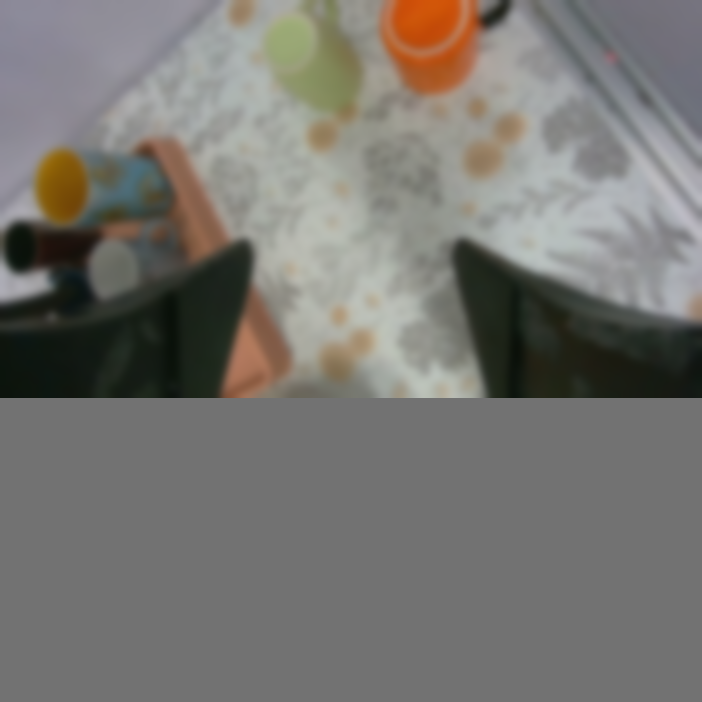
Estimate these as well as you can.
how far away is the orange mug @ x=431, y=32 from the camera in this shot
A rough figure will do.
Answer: 12 inches
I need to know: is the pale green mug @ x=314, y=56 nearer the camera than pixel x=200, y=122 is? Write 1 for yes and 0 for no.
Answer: 1
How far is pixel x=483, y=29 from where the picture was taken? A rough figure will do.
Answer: 14 inches
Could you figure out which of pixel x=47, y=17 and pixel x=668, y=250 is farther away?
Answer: pixel x=47, y=17
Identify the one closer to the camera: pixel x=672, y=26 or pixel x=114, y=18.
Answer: pixel x=672, y=26
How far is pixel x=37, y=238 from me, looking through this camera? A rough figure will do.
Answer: 16 inches
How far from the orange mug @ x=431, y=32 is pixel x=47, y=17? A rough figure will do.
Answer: 16 inches
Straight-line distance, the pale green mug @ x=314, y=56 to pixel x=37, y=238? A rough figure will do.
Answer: 15 inches
